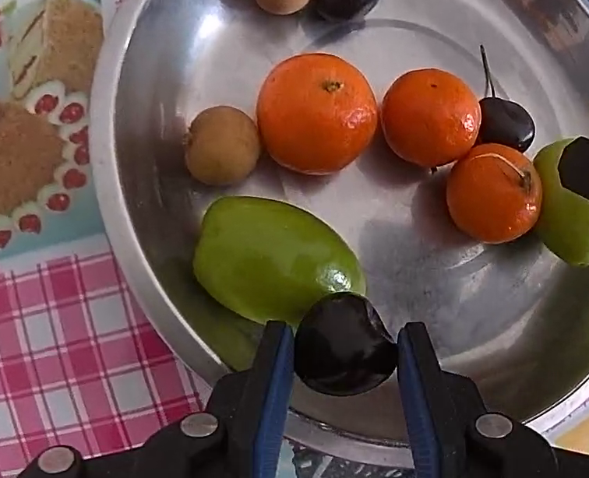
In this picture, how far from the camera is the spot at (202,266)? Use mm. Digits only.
136
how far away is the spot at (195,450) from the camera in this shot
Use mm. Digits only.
75
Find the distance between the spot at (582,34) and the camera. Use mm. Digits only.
188
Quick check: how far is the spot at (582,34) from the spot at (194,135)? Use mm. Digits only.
189
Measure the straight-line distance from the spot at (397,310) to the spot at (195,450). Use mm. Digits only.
112
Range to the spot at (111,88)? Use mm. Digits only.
130
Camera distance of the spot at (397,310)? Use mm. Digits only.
172
